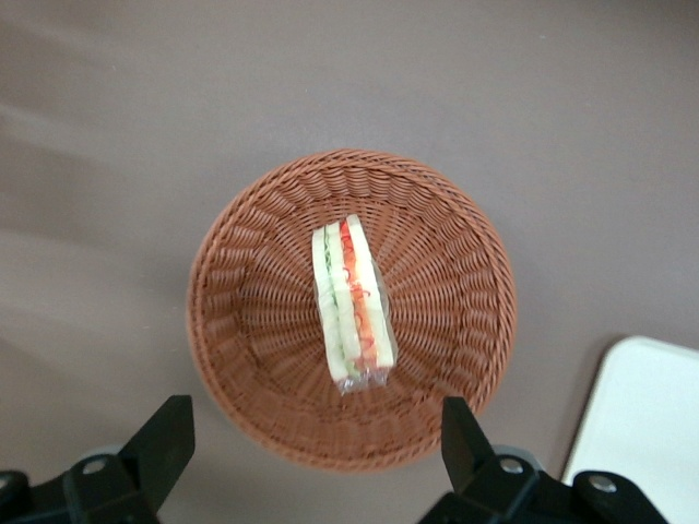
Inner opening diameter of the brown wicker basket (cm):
27 centimeters
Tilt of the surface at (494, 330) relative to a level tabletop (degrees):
67 degrees
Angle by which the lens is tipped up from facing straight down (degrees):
5 degrees
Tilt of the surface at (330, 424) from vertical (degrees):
39 degrees
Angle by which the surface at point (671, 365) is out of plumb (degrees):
89 degrees
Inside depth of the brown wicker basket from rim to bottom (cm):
5 centimeters
